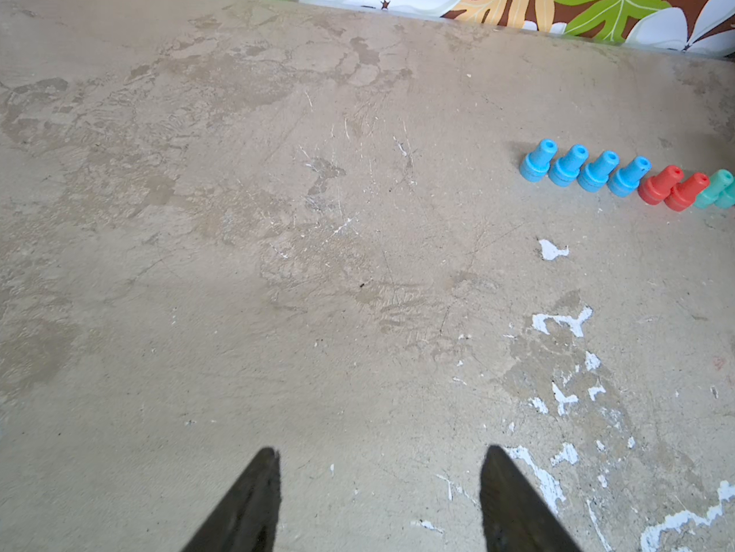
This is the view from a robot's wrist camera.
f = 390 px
1. Can you tell me whether the point at column 219, row 29 or the point at column 684, row 541 is closer to the camera?
The point at column 684, row 541
2. Can you tell me whether the point at column 701, row 459 or the point at column 6, row 47 is closer to the camera?
The point at column 701, row 459
3. Can you tell me whether the point at column 522, row 406 or the point at column 92, row 10 is closer to the camera?
The point at column 522, row 406
4. From the viewpoint of this shot, is the point at column 525, row 163 under 50 cm away? Reply YES or NO.
YES
5. Please give distance of the point at column 684, row 541 from the point at column 522, row 406.
About 13.3 cm
